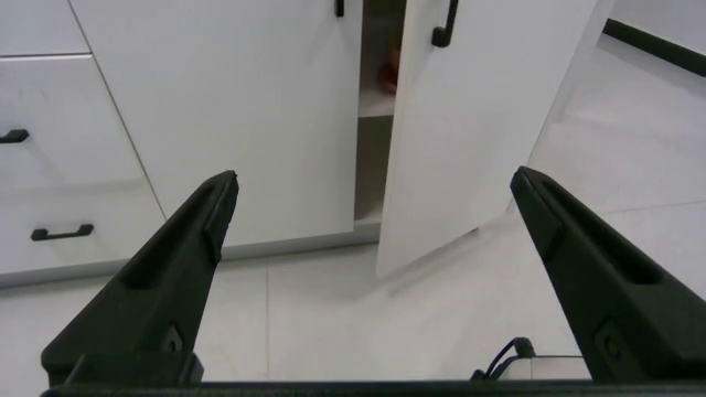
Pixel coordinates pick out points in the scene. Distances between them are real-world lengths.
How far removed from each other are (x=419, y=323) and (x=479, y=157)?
362 mm

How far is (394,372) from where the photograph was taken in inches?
26.97

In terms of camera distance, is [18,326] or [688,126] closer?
[18,326]

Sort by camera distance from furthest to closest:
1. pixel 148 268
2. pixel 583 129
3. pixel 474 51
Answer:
1. pixel 583 129
2. pixel 474 51
3. pixel 148 268

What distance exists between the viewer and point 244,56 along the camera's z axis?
52.9 cm

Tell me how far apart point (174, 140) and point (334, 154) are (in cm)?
27.0

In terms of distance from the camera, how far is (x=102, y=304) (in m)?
0.074

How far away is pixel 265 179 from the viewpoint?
66.9 centimetres

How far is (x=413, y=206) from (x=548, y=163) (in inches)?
32.20

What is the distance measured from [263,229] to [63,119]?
373mm

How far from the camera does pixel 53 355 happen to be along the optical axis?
0.211 feet

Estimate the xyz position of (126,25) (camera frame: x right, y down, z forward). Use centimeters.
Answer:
(-30.4, -24.2, 48.3)

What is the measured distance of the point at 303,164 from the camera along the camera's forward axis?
0.664 m

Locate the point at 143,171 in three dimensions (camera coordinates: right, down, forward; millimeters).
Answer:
(-361, -58, 623)

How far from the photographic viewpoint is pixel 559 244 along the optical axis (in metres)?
0.106

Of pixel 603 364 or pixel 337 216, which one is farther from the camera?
pixel 337 216

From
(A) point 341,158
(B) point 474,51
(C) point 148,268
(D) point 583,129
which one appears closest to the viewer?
(C) point 148,268

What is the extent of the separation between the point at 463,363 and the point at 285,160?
518 millimetres

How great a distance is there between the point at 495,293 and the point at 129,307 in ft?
2.794

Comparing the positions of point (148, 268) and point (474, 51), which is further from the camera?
point (474, 51)

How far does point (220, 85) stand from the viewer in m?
0.550

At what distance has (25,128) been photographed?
1.781 ft

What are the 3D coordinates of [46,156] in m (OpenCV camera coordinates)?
(-0.491, -0.079, 0.576)
